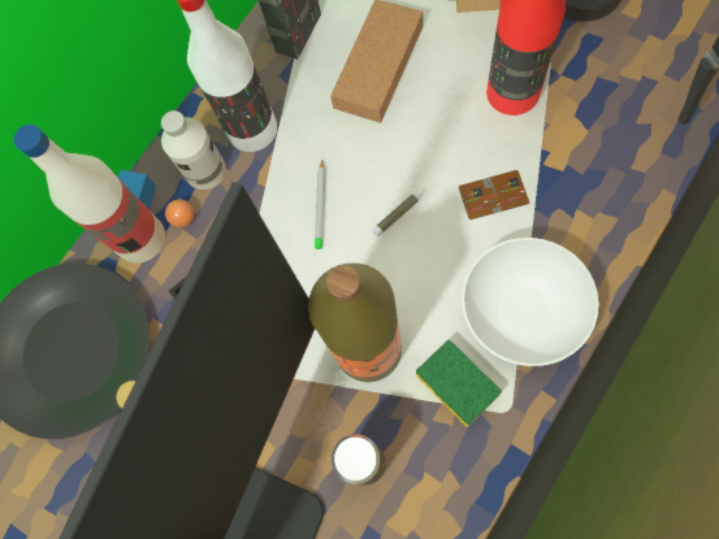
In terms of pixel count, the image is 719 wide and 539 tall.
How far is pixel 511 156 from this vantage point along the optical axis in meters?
0.985

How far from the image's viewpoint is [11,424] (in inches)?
35.57

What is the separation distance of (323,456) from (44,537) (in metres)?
0.378

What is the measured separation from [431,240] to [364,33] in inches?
12.90

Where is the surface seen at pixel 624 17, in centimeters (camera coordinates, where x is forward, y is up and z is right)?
(103.8, 36.8, 38.7)

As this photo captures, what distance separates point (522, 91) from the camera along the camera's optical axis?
945 millimetres

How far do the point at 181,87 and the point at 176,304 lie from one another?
1.004m

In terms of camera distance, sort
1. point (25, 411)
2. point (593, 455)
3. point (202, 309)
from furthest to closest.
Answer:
point (593, 455), point (25, 411), point (202, 309)

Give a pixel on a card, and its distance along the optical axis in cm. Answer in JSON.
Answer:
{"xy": [493, 195], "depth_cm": 96.8}

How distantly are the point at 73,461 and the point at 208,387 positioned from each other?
477 mm

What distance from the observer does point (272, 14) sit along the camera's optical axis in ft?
3.207

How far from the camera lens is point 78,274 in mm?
968

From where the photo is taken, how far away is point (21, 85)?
100.4cm

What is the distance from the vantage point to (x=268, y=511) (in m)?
0.856

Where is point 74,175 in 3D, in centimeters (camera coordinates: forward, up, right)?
(77.6, 10.6, -32.2)

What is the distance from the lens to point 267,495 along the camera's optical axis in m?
0.862

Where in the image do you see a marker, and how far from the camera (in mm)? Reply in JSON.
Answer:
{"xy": [320, 207], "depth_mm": 975}

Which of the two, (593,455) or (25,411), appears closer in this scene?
(25,411)

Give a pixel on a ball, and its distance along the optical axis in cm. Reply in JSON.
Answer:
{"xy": [180, 213], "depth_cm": 96.3}

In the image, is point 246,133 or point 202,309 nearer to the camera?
point 202,309

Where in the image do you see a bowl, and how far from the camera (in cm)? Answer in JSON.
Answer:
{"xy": [529, 301], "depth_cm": 91.5}
